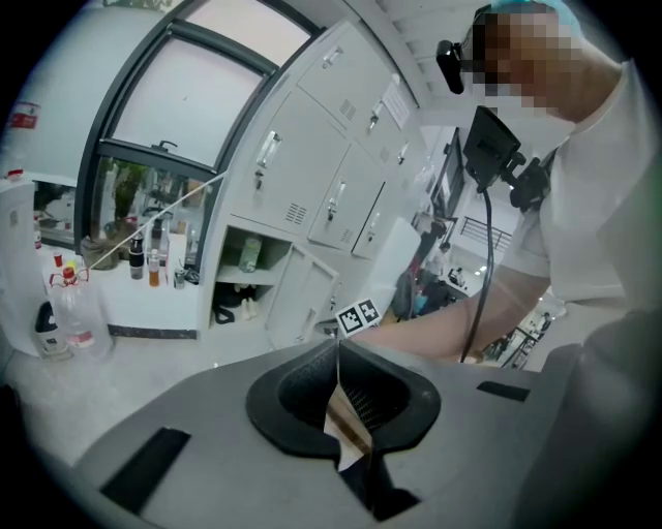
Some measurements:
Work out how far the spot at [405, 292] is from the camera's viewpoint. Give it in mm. 1283 millimetres
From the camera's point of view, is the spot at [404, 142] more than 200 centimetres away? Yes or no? No
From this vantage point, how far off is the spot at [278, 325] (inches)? 24.7 inches
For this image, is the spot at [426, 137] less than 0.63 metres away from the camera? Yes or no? No
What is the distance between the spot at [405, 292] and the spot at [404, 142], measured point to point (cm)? 112.5 centimetres
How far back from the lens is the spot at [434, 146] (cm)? 169.4 centimetres
